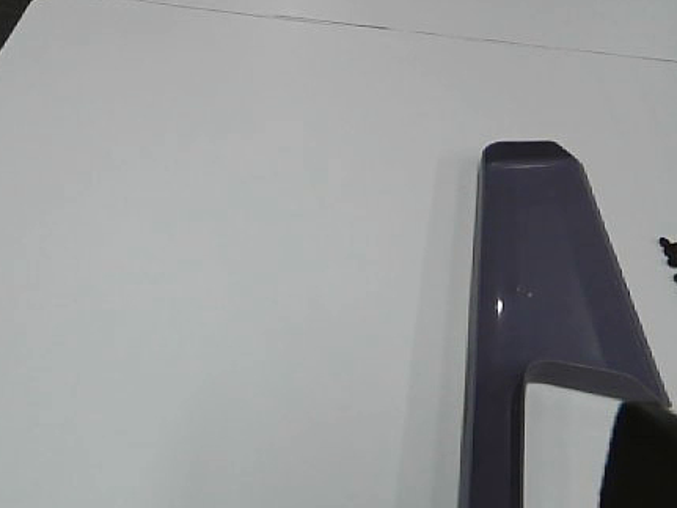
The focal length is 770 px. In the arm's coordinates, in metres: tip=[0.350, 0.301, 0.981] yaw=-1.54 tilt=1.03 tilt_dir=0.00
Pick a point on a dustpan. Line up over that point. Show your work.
Dustpan: pixel (539, 269)
Where the gripper would land: below the image
Gap right in the image ≈ 0.173 m
Gap up in the image ≈ 0.248 m
Image right, in the arm's axes = (cos(yaw), sin(yaw)) = (cos(-1.54), sin(-1.54)) = (0.031, -1.000)
Image up, in the arm's axes = (-sin(yaw), cos(yaw)) = (1.000, 0.031)
Move = gap right × image right + gap up × image up = 0.173 × (0.031, -1.000) + 0.248 × (1.000, 0.031) = (0.253, -0.165) m
Goal = tip + move = (0.350, 0.301) + (0.253, -0.165) = (0.603, 0.136) m
Length of the move = √(0.253² + (-0.165)²) = 0.302 m
Lined up before the move (within 0.02 m)? 0.302 ≥ 0.02, so no
